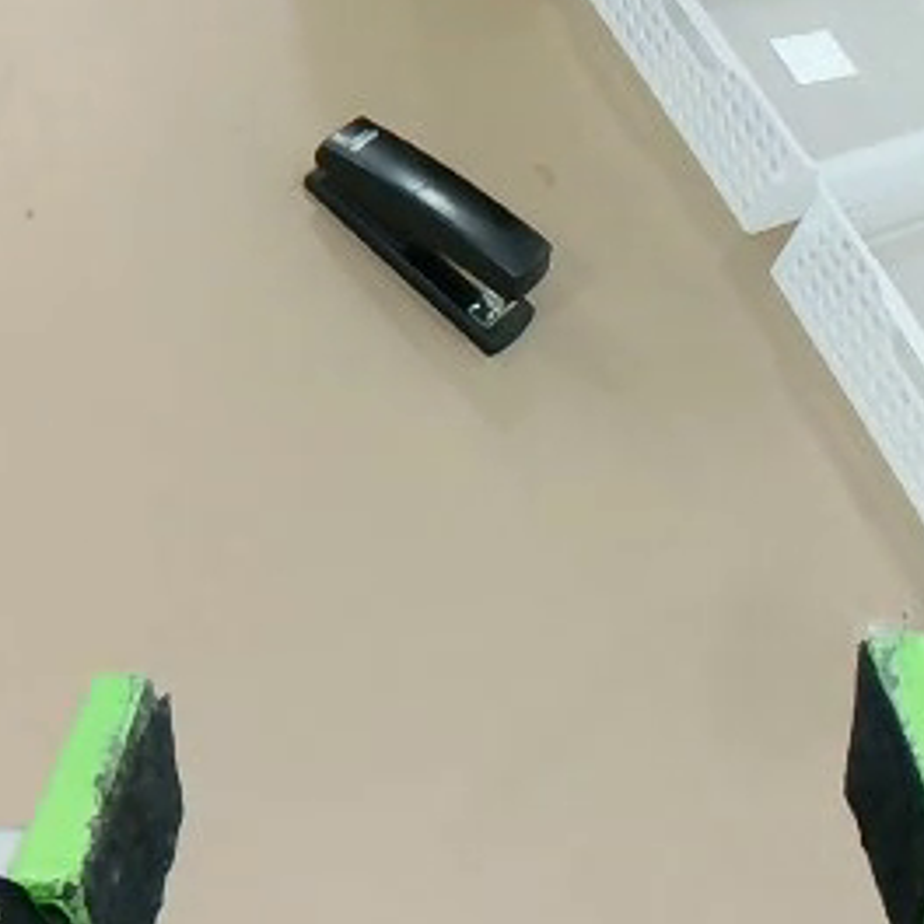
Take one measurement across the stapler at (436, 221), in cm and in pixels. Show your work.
True size ≈ 5.3 cm
Endpoints: (394, 268), (472, 182)
Size in pixels = √((472 - 394)² + (268 - 182)²) = 116 px
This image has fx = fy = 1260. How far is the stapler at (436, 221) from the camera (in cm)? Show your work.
Depth = focal length × true size / size in pixels = 1260 × 5.3 / 116 = 57.6 cm
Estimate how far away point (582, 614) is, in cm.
50.9
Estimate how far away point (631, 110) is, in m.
0.663
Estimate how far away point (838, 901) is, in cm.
47.2
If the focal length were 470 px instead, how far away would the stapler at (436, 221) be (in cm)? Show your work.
Depth = focal length × true size / size in pixels = 470 × 5.3 / 116 = 21.5 cm
